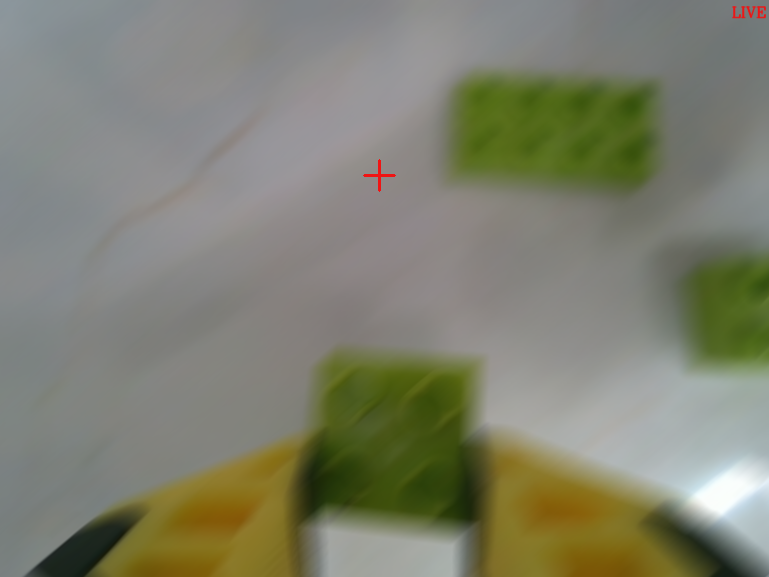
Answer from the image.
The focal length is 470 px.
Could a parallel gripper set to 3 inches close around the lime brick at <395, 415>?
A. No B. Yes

B.

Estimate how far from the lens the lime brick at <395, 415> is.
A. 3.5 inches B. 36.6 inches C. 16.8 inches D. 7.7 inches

A.

